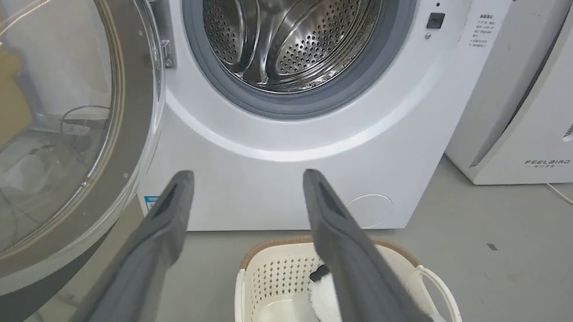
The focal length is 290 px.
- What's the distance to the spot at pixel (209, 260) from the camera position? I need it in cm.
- 61.2 cm.
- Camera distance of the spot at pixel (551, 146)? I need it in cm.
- 81.6 cm.
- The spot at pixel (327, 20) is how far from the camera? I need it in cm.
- 74.8 cm.
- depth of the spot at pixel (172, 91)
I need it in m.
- 0.456 m.
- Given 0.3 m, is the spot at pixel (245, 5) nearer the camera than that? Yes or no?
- No.
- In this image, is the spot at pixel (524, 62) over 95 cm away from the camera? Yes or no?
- No.
